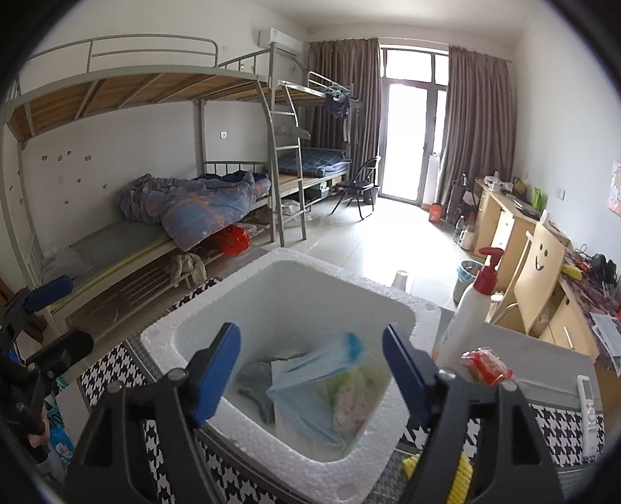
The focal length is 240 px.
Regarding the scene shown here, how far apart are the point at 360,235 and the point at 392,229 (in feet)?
1.62

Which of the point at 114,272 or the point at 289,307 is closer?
the point at 289,307

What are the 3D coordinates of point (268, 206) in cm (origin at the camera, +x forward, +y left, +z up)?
(203.0, 37.8, 51.4)

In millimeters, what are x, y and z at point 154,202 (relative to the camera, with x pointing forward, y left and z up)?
(1347, 1082, 429)

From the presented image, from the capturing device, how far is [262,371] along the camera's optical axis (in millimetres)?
239

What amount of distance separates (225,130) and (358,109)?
77.01 inches

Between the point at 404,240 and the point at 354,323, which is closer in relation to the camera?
the point at 354,323

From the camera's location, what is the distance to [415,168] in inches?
128.08

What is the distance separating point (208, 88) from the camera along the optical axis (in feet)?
4.79

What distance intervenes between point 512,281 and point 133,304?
7.805ft

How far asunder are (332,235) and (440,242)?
49.17 inches

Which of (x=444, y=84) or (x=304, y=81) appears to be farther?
(x=304, y=81)

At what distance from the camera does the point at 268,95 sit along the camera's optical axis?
1.54 meters

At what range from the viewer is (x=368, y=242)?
2.31 m

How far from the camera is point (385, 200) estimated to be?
357.6cm

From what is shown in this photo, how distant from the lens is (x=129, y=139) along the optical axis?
1398 millimetres

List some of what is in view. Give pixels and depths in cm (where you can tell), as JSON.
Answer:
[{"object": "red packet", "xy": [486, 366], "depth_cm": 25.9}, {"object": "green-and-pink plastic bag", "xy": [351, 395], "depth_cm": 19.4}, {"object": "white foam box", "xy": [193, 329], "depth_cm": 16.7}, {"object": "houndstooth mat", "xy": [559, 420]}, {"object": "grey cloth", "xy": [254, 383], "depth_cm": 23.0}, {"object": "white remote", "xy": [587, 411]}]

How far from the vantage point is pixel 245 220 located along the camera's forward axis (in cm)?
232.1
